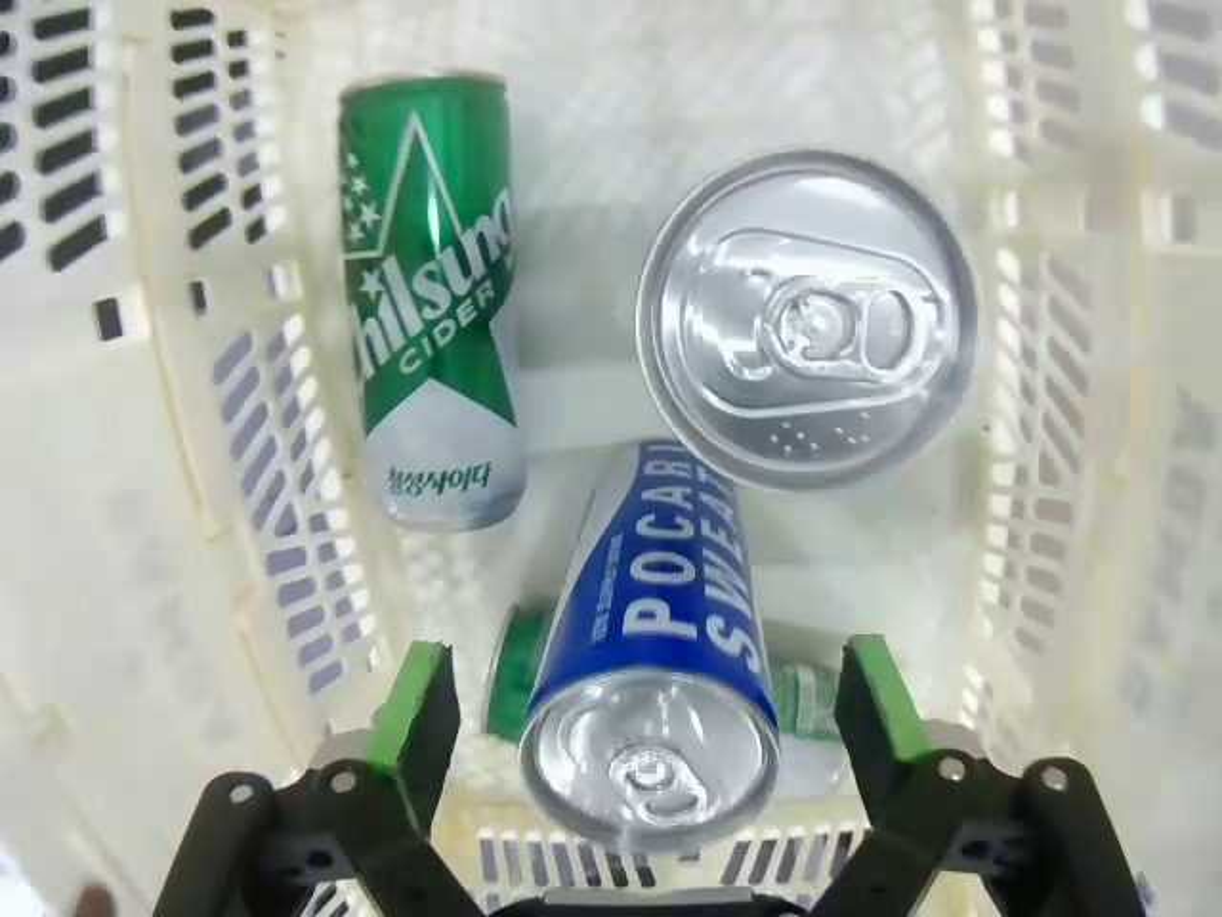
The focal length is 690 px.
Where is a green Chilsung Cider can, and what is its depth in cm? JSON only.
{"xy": [426, 209], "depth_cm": 17.2}
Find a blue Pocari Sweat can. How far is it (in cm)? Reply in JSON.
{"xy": [652, 753], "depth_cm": 11.4}
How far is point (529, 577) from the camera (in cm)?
26.2
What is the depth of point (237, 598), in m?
0.173
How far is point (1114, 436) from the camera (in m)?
0.138
